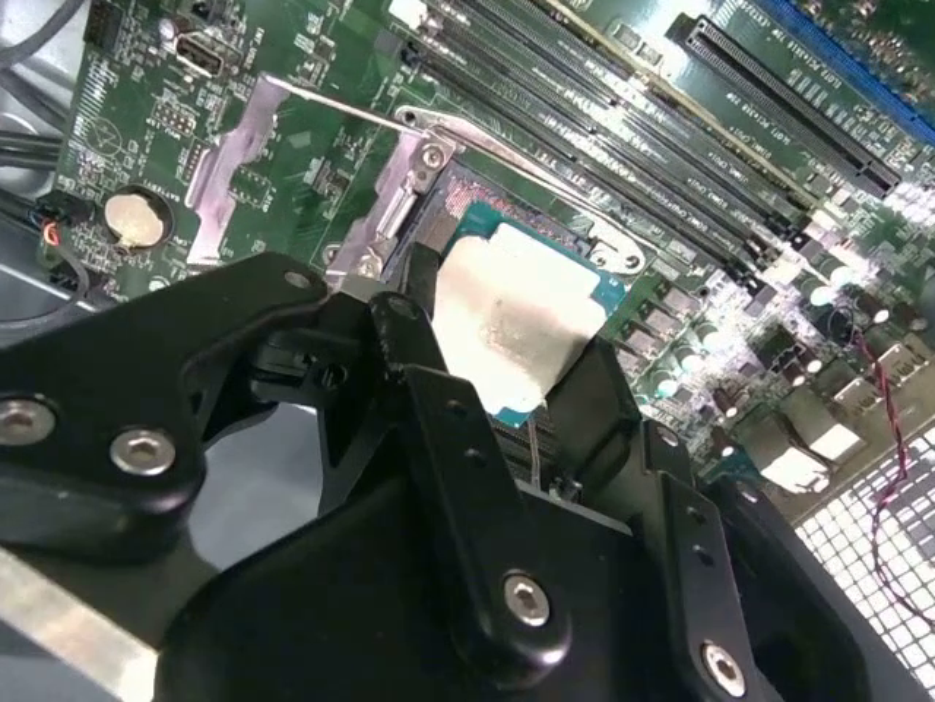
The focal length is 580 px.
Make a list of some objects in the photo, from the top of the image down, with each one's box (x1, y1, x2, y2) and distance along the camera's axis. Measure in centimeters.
blue expansion slot: [755, 0, 935, 145], 17.0 cm
green computer motherboard: [56, 0, 935, 465], 19.6 cm
black PCIe slot: [457, 0, 801, 238], 17.1 cm
black PCIe slot: [669, 15, 900, 197], 18.4 cm
black PCIe slot: [434, 22, 786, 250], 19.5 cm
black PCIe slot: [422, 58, 748, 272], 19.2 cm
black cable: [0, 70, 67, 132], 20.1 cm
black cable: [0, 246, 91, 332], 21.2 cm

